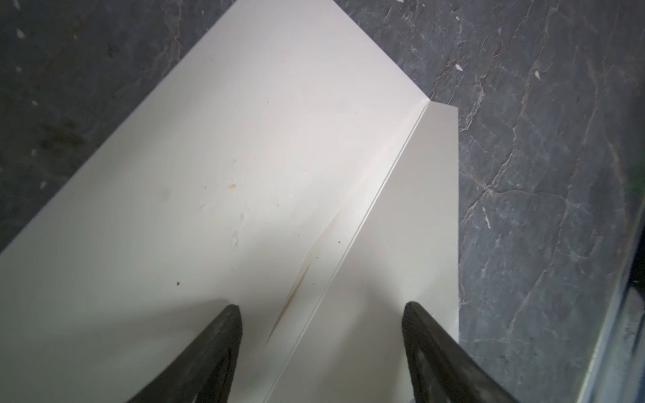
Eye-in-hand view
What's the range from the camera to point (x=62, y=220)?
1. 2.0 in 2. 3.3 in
2
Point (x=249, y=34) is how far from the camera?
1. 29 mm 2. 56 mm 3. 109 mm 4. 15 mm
3
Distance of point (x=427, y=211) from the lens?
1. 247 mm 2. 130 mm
2
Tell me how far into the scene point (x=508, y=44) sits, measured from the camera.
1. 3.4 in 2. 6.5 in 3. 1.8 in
2
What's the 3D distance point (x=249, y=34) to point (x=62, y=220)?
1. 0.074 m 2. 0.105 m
2
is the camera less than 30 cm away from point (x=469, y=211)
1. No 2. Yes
2
